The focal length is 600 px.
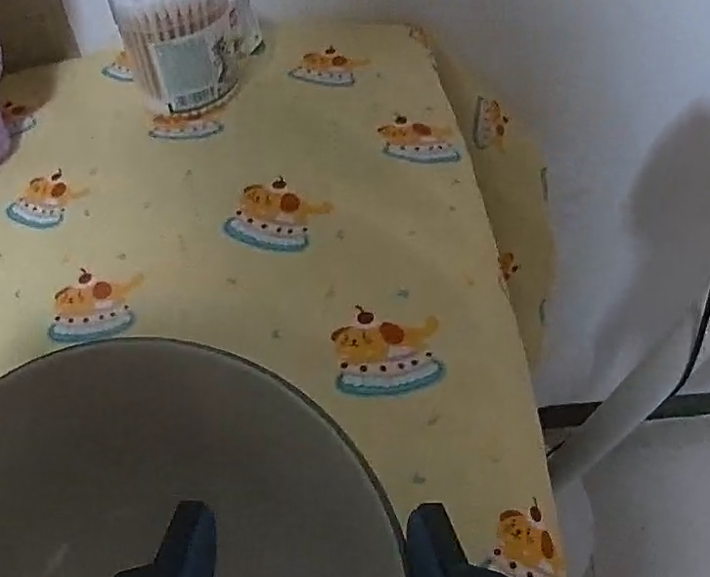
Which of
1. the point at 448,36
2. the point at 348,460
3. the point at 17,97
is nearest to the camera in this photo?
the point at 348,460

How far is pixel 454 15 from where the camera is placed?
0.356 metres

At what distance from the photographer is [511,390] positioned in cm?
20.7

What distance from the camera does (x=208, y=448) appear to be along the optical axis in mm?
130

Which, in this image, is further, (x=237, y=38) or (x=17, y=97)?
(x=17, y=97)

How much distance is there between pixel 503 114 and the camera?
40.9cm

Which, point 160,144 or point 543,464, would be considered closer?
point 543,464

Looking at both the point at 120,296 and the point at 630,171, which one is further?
the point at 630,171

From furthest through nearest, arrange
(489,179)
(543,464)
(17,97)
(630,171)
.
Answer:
(630,171), (489,179), (17,97), (543,464)

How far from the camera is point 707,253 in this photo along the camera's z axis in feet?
1.842

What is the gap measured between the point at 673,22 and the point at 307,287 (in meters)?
0.337

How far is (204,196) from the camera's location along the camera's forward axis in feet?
0.843

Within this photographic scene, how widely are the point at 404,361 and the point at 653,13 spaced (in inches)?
12.74

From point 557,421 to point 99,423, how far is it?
80.5 cm

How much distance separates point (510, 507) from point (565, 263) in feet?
1.404

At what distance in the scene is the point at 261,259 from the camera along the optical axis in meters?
0.236

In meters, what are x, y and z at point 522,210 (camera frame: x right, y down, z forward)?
(0.123, -0.059, 0.431)

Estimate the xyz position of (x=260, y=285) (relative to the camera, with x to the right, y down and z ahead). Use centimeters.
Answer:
(-3.6, -0.2, 22.8)

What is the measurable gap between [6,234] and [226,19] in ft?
0.481

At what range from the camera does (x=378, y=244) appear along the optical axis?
0.240m

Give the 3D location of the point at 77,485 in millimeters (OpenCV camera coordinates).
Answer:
(-67, 47, 130)

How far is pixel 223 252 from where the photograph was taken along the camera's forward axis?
0.238 metres

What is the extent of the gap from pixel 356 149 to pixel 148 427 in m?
0.177
